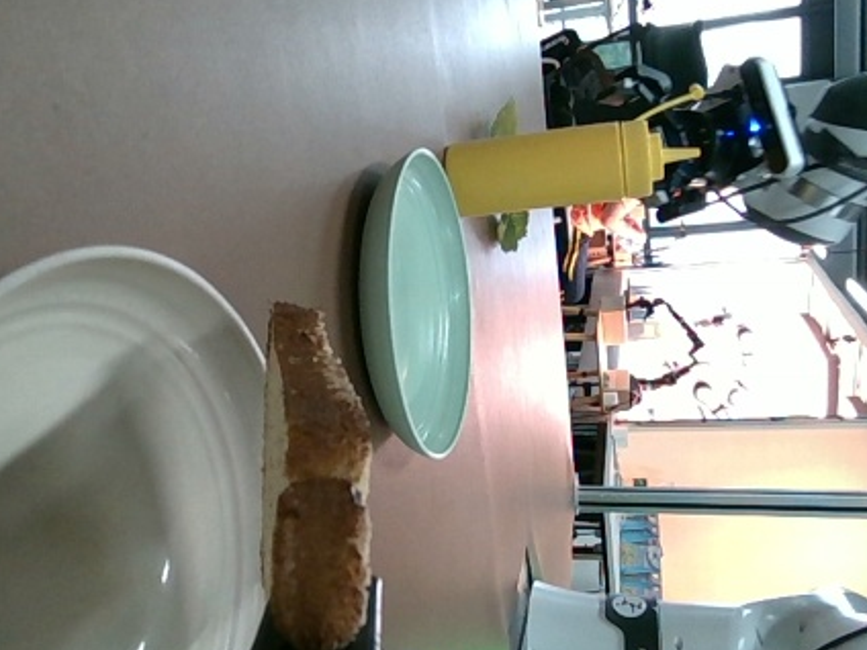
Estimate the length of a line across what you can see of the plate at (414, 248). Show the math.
True size ≈ 19.5 cm
Opposite edges: (416, 152), (416, 450)
Size in pixels = 450 - 152 = 298 px
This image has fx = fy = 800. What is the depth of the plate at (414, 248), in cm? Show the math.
Distance from the camera = focal length * true size / size in pixels = 800 * 19.5 / 298 = 52.3 cm
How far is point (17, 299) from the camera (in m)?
0.195
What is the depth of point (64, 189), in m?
0.236
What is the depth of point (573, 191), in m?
0.632
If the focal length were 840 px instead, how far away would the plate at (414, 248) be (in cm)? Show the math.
Distance from the camera = focal length * true size / size in pixels = 840 * 19.5 / 298 = 55.0 cm
